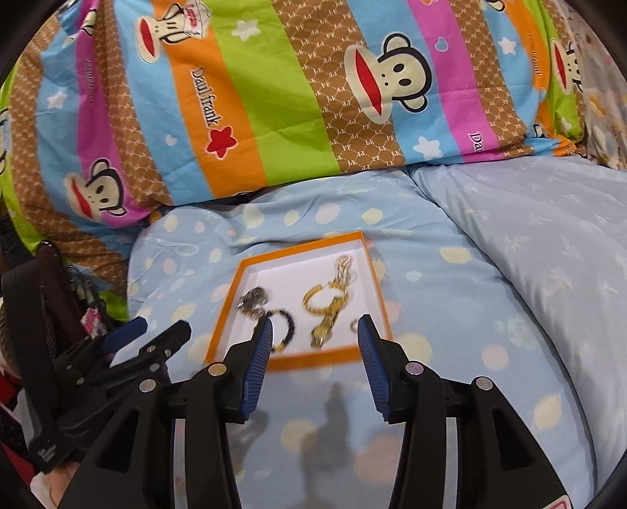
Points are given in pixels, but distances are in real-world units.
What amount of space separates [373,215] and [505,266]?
231 millimetres

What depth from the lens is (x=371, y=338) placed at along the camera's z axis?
99 mm

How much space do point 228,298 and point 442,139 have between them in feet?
1.75

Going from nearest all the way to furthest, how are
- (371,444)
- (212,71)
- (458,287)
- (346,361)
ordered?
(371,444) < (346,361) < (458,287) < (212,71)

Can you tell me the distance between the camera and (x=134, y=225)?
1.850ft

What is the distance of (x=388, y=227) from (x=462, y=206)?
0.429 ft

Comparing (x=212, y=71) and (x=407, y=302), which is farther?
(x=212, y=71)

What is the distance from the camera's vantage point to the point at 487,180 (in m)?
0.38

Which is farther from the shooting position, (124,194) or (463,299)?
(124,194)

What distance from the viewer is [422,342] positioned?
0.724 feet

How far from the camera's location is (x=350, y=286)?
32.0 cm

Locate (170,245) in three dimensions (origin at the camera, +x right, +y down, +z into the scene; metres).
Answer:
(-0.365, -0.046, 0.537)

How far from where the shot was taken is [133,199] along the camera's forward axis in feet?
1.62

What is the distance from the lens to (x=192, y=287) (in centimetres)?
42.7

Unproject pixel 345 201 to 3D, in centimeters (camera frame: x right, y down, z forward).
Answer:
(5.5, -11.2, 42.6)

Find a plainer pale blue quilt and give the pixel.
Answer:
(529, 243)

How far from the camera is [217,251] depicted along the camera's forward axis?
0.52 meters

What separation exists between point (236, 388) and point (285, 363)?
0.575 feet
